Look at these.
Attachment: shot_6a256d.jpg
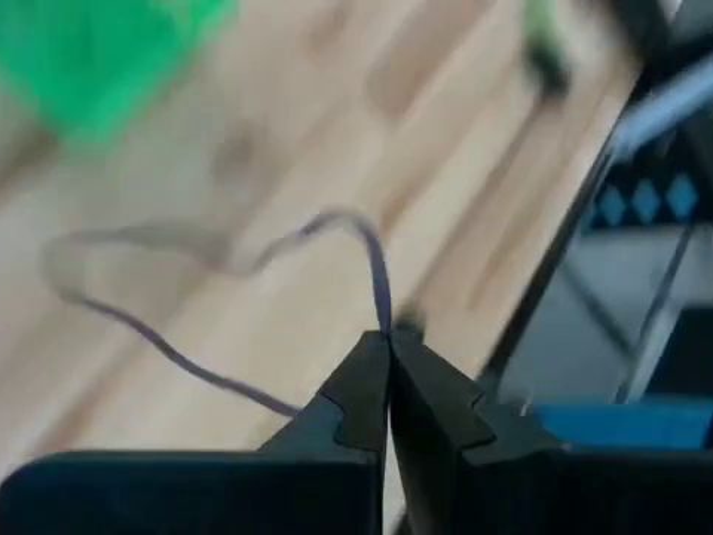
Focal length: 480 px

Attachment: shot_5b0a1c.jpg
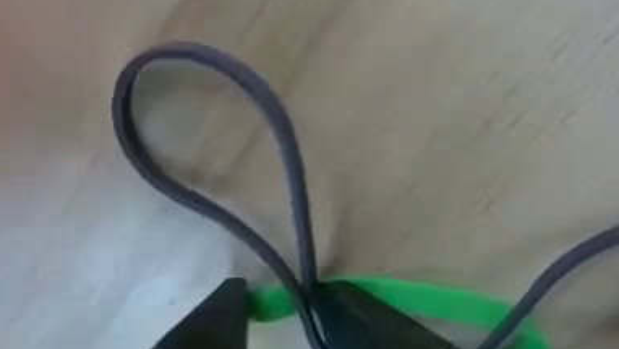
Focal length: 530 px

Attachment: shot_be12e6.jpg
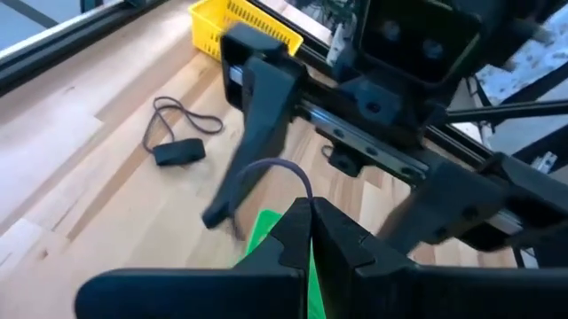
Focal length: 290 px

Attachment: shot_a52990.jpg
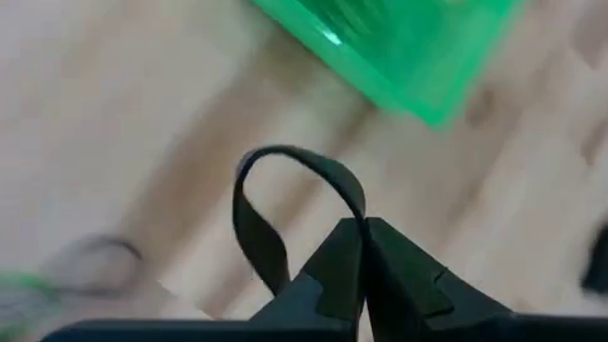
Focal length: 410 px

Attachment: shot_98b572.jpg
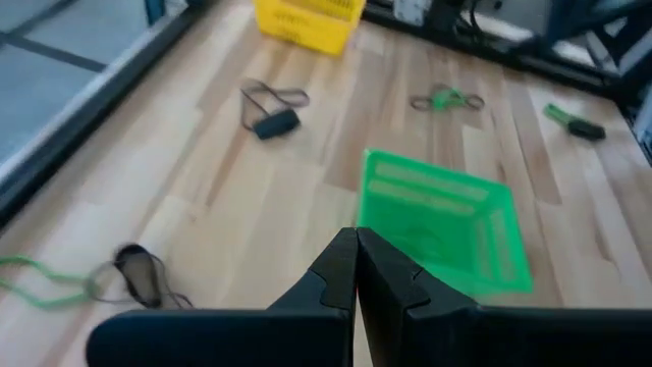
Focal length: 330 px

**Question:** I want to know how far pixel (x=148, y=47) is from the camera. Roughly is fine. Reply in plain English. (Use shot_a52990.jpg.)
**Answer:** I'd estimate 9 inches.

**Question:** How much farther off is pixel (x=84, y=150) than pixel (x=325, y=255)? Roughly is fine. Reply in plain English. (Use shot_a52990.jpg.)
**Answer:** 6 inches farther.

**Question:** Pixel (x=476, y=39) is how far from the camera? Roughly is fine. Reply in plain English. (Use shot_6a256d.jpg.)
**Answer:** 16 inches, roughly.

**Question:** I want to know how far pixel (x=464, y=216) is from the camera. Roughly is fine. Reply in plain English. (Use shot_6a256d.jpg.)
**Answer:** Looks like 15 inches.

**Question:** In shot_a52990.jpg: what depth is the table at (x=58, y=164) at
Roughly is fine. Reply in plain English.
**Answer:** 9 inches or so.

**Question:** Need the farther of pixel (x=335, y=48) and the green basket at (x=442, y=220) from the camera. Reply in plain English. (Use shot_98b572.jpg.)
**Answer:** Farther: pixel (x=335, y=48)

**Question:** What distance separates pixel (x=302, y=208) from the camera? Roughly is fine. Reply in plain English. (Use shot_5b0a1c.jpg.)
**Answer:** It's 4 inches away.

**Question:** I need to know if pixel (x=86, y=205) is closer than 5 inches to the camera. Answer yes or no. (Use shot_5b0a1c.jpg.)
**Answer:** Yes.

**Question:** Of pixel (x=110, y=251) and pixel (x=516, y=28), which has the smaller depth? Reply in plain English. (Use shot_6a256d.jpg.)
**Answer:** Pixel (x=110, y=251) is in front.

